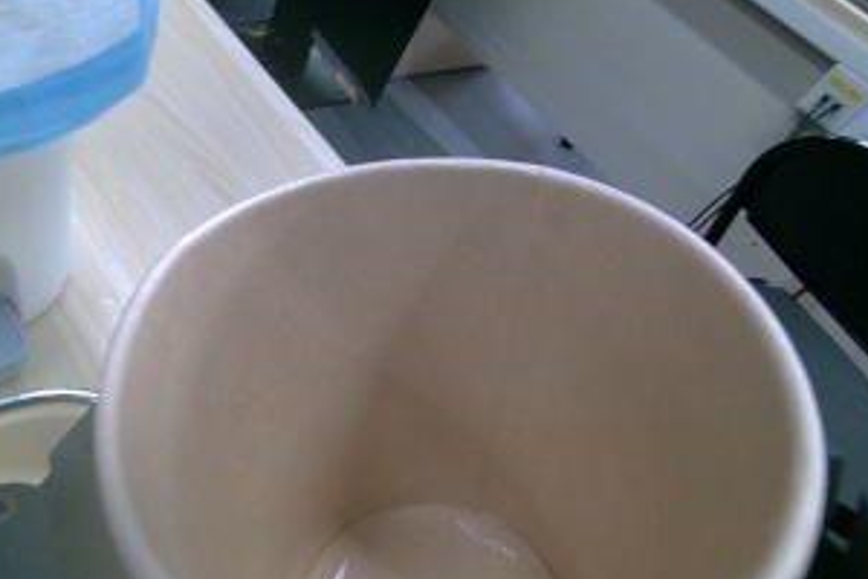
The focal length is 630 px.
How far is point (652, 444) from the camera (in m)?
0.09
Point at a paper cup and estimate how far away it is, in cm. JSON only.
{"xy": [458, 427], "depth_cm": 14.4}
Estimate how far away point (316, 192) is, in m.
0.09
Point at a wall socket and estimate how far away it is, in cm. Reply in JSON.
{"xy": [866, 114], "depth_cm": 106.5}
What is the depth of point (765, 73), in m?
1.18
